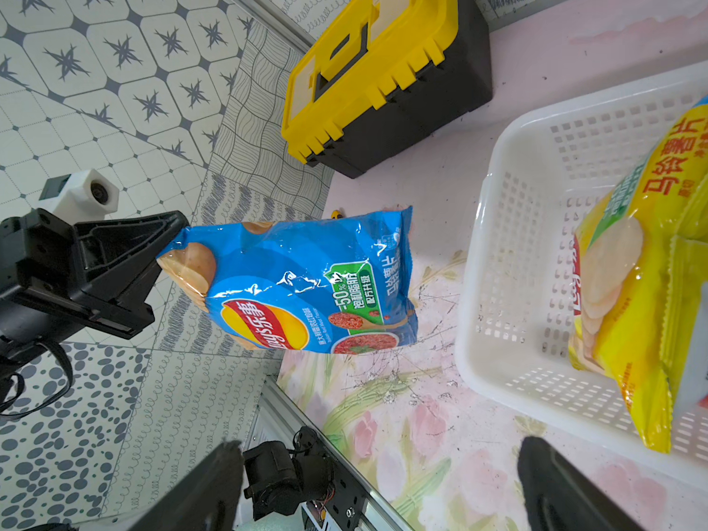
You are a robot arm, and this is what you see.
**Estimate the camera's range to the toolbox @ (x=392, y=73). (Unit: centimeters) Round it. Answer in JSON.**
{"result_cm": 42}

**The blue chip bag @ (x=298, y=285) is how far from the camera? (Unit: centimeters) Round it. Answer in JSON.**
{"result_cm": 23}

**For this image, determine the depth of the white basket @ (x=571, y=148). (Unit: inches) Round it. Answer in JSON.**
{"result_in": 13}

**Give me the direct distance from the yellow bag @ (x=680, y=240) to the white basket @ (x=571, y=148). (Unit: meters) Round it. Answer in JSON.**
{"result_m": 0.21}

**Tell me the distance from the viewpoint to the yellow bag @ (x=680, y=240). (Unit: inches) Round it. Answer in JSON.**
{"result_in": 6}

